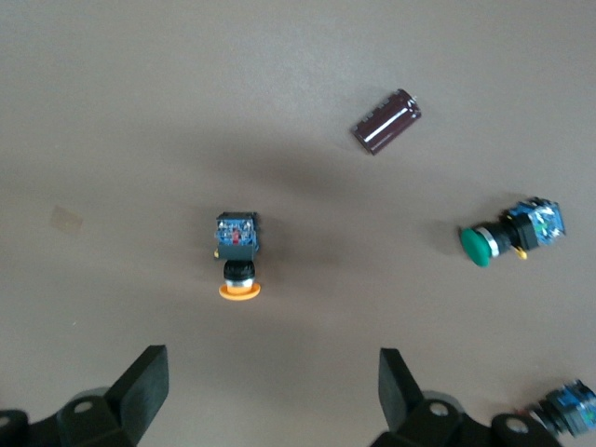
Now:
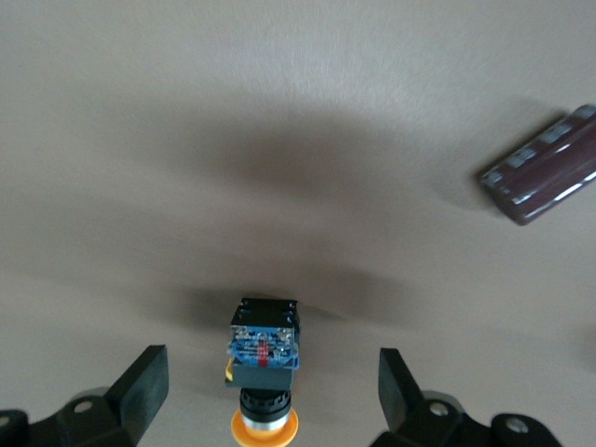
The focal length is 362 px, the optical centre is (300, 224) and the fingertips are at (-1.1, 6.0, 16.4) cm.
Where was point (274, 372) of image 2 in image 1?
[242, 248]
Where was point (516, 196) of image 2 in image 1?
[364, 137]
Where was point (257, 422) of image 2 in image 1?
[234, 281]
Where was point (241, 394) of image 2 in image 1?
[224, 268]
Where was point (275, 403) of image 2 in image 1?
[244, 270]
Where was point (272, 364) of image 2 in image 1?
[240, 243]
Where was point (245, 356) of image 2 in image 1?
[225, 238]
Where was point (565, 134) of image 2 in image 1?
[387, 103]
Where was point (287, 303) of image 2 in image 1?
[250, 213]
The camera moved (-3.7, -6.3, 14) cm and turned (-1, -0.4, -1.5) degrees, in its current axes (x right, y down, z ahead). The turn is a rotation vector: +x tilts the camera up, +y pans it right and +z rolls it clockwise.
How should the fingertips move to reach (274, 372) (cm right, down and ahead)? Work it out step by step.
In image 1: (242, 248)
Lens distortion: small
Without the rotation = (242, 248) rotated by (1, 0.4, 1.5) degrees = (244, 240)
Shift in y = 240 - 372 = -132 px
Pixels from centre = 240 - 224 = 16 px
Depth = (focal length × move down - pixels from centre × move ahead) / shift = (362 × (-6.3) - 16 × 14) / (-132) = (-2280.6 - 224) / (-132) = -2504.6 / (-132) = 19.0 cm
Right of the camera = (x - centre x) × depth / focal length = (274 - 300) × 19.0 / 362 = -1.4 cm
Down from the camera = (y - centre y) × depth / focal length = (372 - 224) × 19.0 / 362 = 7.8 cm
From the fingertips = (right, down, depth) - fingertips = (-1.4, 7.8, 19.0) - (-1.1, 6.0, 16.4) = (-0.3, 1.8, 2.6) cm
Between the fingers? no
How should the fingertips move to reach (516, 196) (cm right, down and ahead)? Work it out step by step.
In image 1: (364, 137)
Lens distortion: small
Without the rotation = (364, 137) rotated by (1, 0.4, 1.5) degrees = (369, 132)
Shift in x = 369 - 516 = -147 px
Pixels from centre = 369 - 300 = 69 px
Depth = (focal length × move right - pixels from centre × move ahead) / shift = (362 × (-3.7) - 69 × 14) / (-147) = (-1339.4 - 966) / (-147) = -2305.4 / (-147) = 15.7 cm
Right of the camera = (x - centre x) × depth / focal length = (516 - 300) × 15.7 / 362 = 9.4 cm
Down from the camera = (y - centre y) × depth / focal length = (196 - 224) × 15.7 / 362 = -1.2 cm
From the fingertips = (right, down, depth) - fingertips = (9.4, -1.2, 15.7) - (-1.1, 6.0, 16.4) = (10.5, -7.2, -0.7) cm
Between the fingers? no
